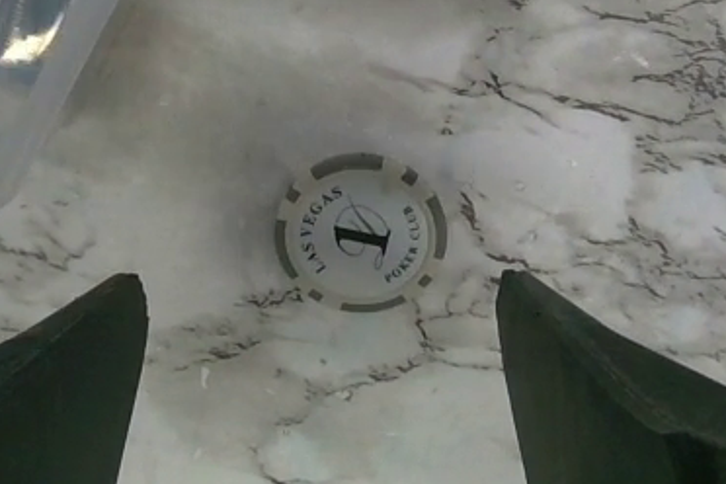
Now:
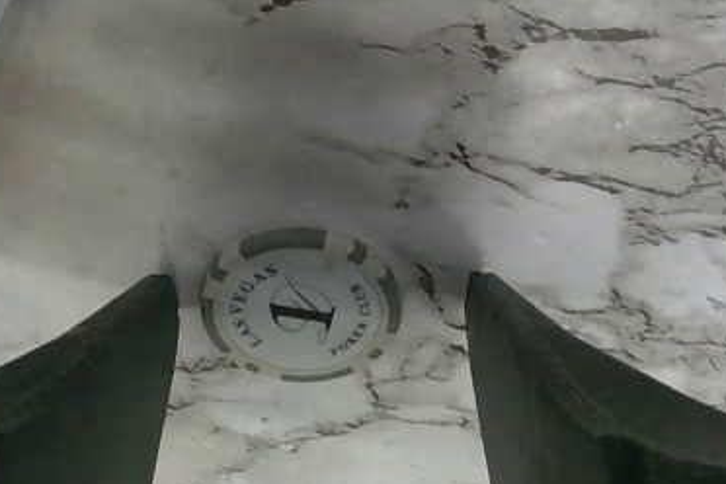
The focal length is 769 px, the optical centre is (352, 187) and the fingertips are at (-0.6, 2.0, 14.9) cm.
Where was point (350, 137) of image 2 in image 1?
[404, 68]
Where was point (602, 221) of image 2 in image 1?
[615, 149]
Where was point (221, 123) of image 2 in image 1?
[303, 56]
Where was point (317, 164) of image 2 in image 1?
[377, 93]
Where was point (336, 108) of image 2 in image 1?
[394, 41]
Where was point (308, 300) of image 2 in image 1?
[367, 222]
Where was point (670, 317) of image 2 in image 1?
[684, 248]
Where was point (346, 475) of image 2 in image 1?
[396, 429]
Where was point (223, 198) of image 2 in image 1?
[300, 124]
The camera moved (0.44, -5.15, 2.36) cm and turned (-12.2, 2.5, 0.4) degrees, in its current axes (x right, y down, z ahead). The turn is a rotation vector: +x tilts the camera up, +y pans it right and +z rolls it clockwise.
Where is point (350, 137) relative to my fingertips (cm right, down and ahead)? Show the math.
Match in image 1: (404, 68)
Lens distortion: small
Corrected for the turn = (404, 68) rotated by (12.2, -2.5, -0.4) degrees = (371, -108)
Parallax in y = -108 - 137 = -245 px
Pixels from centre = -108 - 187 = -295 px
Depth = (focal length * move down - pixels from centre * move ahead) / parallax = (769 * (-5.15) - (-295) * 2.36) / (-245) = (-3960.35 - (-696.2)) / (-245) = -3264.15 / (-245) = 13.3 cm
Right of the camera = (x - centre x) * depth / focal length = (350 - 352) * 13.3 / 769 = 0.0 cm
Down from the camera = (y - centre y) * depth / focal length = (137 - 187) * 13.3 / 769 = -0.9 cm
From the fingertips = (right, down, depth) - fingertips = (0.0, -0.9, 13.3) - (-0.6, 2.0, 14.9) = (0.6, -2.9, -1.6) cm
Between the fingers? no
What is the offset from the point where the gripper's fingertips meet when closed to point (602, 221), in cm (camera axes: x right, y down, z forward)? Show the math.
Match in image 1: (615, 149)
Lens distortion: small
Corrected for the turn = (615, 149) rotated by (12.2, -2.5, -0.4) degrees = (585, -20)
Parallax in y = -20 - 221 = -241 px
Pixels from centre = -20 - 187 = -207 px
Depth = (focal length * move down - pixels from centre * move ahead) / parallax = (769 * (-5.15) - (-207) * 2.36) / (-241) = (-3960.35 - (-488.52)) / (-241) = -3471.83 / (-241) = 14.4 cm
Right of the camera = (x - centre x) * depth / focal length = (602 - 352) * 14.4 / 769 = 4.7 cm
Down from the camera = (y - centre y) * depth / focal length = (221 - 187) * 14.4 / 769 = 0.6 cm
From the fingertips = (right, down, depth) - fingertips = (4.7, 0.6, 14.4) - (-0.6, 2.0, 14.9) = (5.3, -1.4, -0.5) cm
Between the fingers? no
